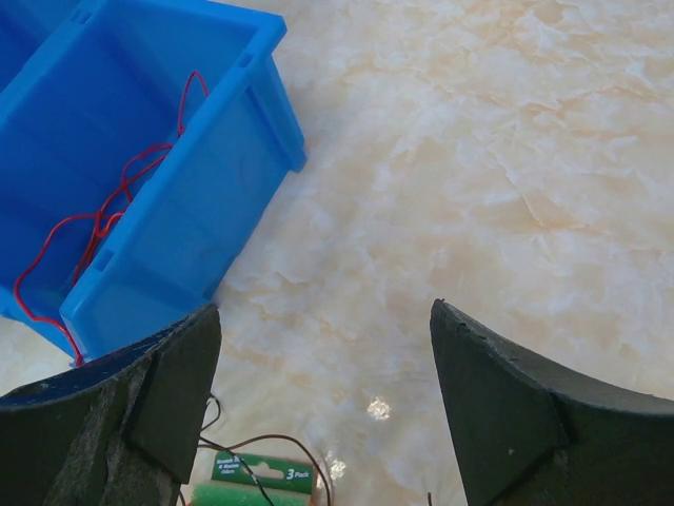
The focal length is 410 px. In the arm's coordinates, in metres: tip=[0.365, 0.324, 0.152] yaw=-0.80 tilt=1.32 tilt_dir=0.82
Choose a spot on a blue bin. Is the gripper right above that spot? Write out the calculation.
Blue bin: at (95, 97)
Where the gripper would land: (368, 373)
Gap right in the image ≈ -0.188 m
Gap up in the image ≈ 0.191 m
Image right, in the arm's axes = (cos(yaw), sin(yaw)) = (cos(-0.80), sin(-0.80)) = (0.697, -0.717)
Image up, in the arm's axes = (-sin(yaw), cos(yaw)) = (0.717, 0.697)
Move = gap right · image right + gap up · image up = -0.188 · (0.697, -0.717) + 0.191 · (0.717, 0.697) = (0.006, 0.268) m
Target = tip + move = (0.365, 0.324) + (0.006, 0.268) = (0.371, 0.592) m
Length of the move = √(0.006² + 0.268²) = 0.268 m
Lined up (within 0.02 m)? 0.268 ≥ 0.02, so no
